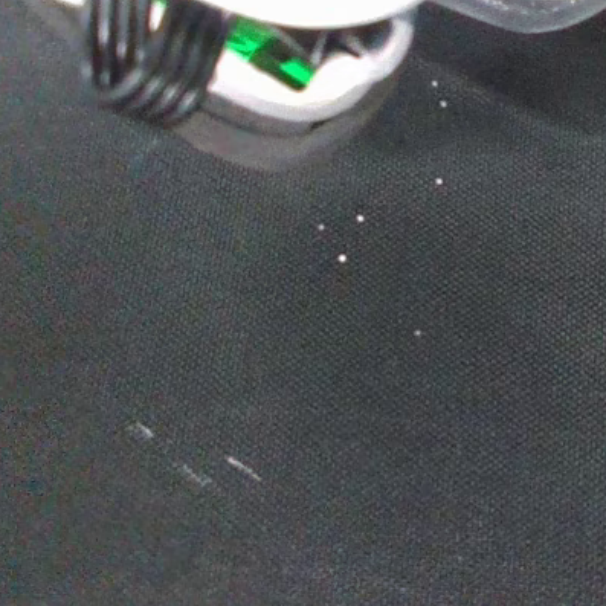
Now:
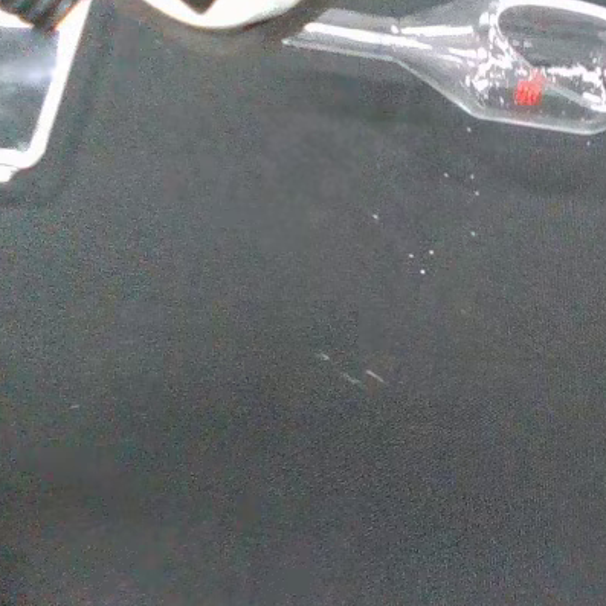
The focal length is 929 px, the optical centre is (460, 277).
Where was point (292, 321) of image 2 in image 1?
[81, 360]
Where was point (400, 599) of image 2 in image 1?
out of view
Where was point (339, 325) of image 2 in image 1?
[174, 369]
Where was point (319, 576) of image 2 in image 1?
out of view
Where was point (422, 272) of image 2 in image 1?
[336, 262]
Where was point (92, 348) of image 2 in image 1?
out of view
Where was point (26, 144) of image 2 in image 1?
out of view
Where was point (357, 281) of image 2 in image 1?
[212, 280]
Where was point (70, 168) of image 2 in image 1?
out of view
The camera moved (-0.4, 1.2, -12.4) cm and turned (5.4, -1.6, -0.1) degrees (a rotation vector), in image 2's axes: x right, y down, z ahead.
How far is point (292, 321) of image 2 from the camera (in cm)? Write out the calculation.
Same point in image 1: (81, 360)
Lens distortion: small
Corrected for the turn = (81, 360) rotated by (-5.4, 1.6, 0.1) degrees = (106, 447)
Shift in x = 106 - 292 = -186 px
Pixels from centre = 106 - 460 = -354 px
Depth = (focal length · move right - pixels from centre · move ahead) / shift = (929 · (-0.4) - (-354) · (-12.4)) / (-186) = (-371.6 - 4389.6) / (-186) = -4761.2 / (-186) = 25.6 cm
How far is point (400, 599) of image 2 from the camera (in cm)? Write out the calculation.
Same point in image 1: out of view, so can't triangulate
Depth ≈ 23.2 cm
